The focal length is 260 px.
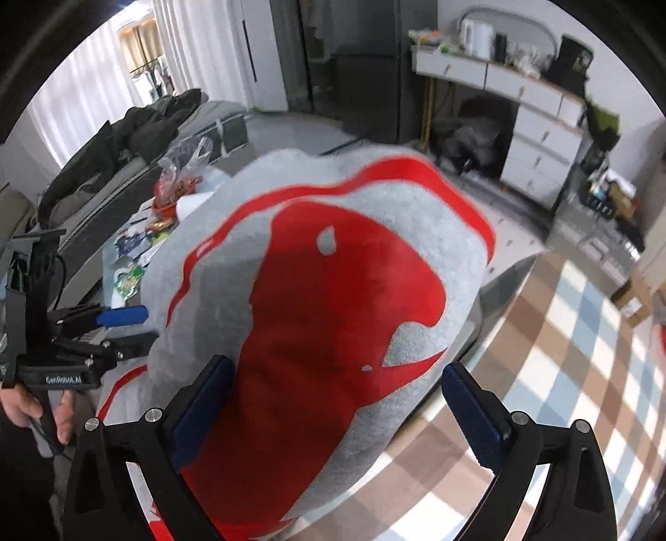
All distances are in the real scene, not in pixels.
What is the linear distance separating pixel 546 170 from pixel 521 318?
107.1 centimetres

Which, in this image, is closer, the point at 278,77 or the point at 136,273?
the point at 136,273

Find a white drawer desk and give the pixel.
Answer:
(537, 124)

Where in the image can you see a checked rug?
(561, 354)

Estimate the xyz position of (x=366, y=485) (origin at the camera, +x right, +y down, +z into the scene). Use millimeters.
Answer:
(24, 194, 197)

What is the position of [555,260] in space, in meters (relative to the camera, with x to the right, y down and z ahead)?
(0.387, -0.049, 0.344)

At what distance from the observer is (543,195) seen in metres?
0.916

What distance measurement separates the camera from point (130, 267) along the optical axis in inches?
17.94

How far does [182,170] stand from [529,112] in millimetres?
1320

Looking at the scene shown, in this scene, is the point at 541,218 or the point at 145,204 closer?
the point at 145,204

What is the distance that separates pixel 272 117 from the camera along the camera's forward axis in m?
1.918

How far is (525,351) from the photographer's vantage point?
0.856 feet

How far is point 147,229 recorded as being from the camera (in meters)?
0.529

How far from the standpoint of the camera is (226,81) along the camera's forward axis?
1538mm

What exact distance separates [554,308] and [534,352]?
0.097 m

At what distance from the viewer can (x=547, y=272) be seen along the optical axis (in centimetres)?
33.0

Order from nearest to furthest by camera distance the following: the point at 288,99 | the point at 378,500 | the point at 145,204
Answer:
the point at 378,500, the point at 145,204, the point at 288,99

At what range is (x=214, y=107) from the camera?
90.0 cm

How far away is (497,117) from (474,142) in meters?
0.219
